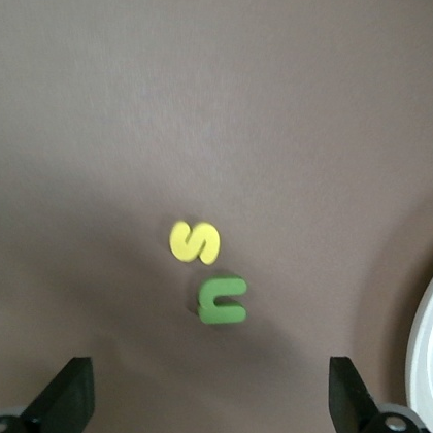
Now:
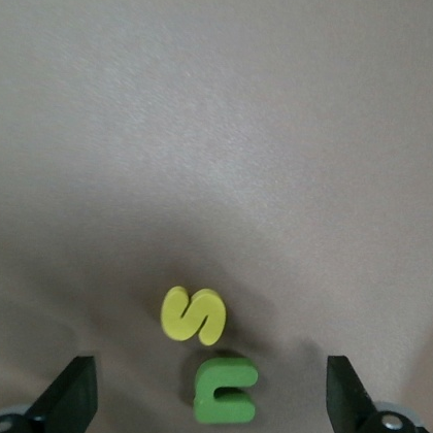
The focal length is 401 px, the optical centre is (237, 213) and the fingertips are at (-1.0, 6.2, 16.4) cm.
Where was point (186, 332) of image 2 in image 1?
[189, 254]
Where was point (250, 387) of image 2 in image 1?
[241, 295]
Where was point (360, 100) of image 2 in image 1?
[317, 68]
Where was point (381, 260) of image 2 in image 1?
[338, 194]
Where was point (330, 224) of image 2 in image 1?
[297, 167]
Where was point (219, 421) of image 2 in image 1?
[218, 321]
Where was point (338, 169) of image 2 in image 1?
[301, 124]
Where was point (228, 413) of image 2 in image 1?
[225, 315]
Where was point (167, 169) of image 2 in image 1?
[167, 129]
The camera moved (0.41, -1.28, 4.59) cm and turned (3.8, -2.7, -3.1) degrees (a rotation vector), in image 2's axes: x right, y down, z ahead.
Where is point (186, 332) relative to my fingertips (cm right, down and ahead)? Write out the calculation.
Same point in image 1: (189, 254)
Lens distortion: small
Without the rotation = (189, 254) rotated by (-3.8, 2.7, 3.1) degrees = (205, 279)
Disparity in y = 279 − 332 = -53 px
Pixels from centre = 279 − 213 = 66 px
Depth = (focal length × move down − pixels from centre × move ahead) ÷ disparity = (401 × (-1.28) − 66 × 4.59) ÷ (-53) = (-513.28 − 302.94) ÷ (-53) = -816.22 ÷ (-53) = 15.4 cm
Right of the camera = (x − centre x) × depth ÷ focal length = (186 − 237) × 15.4 ÷ 401 = -2.0 cm
Down from the camera = (y − centre y) × depth ÷ focal length = (332 − 213) × 15.4 ÷ 401 = 4.6 cm
Offset = (right, down, depth) − fingertips = (-2.0, 4.6, 15.4) − (-1.0, 6.2, 16.4) = (-1.0, -1.6, -1.0) cm
Would the fingertips close on that exact spot? maybe
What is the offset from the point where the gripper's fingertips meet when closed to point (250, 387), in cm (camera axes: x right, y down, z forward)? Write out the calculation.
Same point in image 1: (241, 295)
Lens distortion: small
Without the rotation = (241, 295) rotated by (-3.8, 2.7, 3.1) degrees = (255, 324)
Disparity in y = 324 − 387 = -63 px
Pixels from centre = 324 − 213 = 111 px
Depth = (focal length × move down − pixels from centre × move ahead) ÷ disparity = (401 × (-1.28) − 111 × 4.59) ÷ (-63) = (-513.28 − 509.49) ÷ (-63) = -1022.77 ÷ (-63) = 16.2 cm
Right of the camera = (x − centre x) × depth ÷ focal length = (250 − 237) × 16.2 ÷ 401 = 0.5 cm
Down from the camera = (y − centre y) × depth ÷ focal length = (387 − 213) × 16.2 ÷ 401 = 7.0 cm
Offset = (right, down, depth) − fingertips = (0.5, 7.0, 16.2) − (-1.0, 6.2, 16.4) = (1.5, 0.8, -0.2) cm
Would the fingertips close on that exact spot? yes
